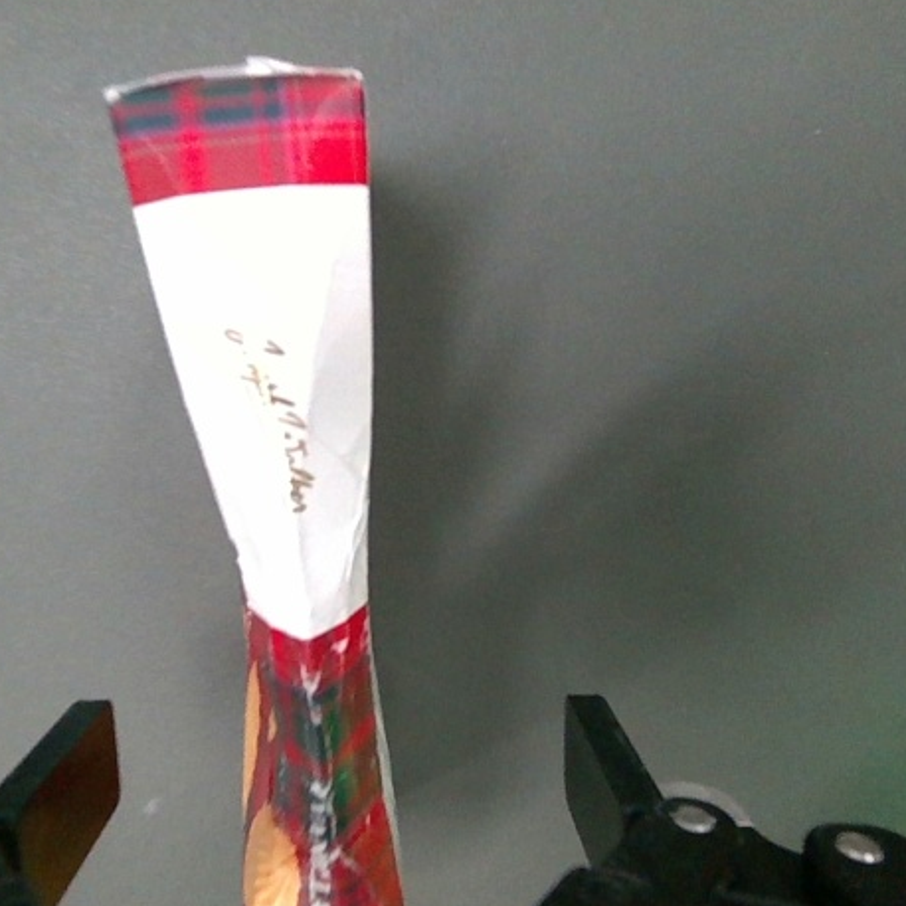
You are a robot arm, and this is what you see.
| offset from gripper axis to the box @ (271, 469) | Left by 0.8 cm, up by 5.6 cm. |
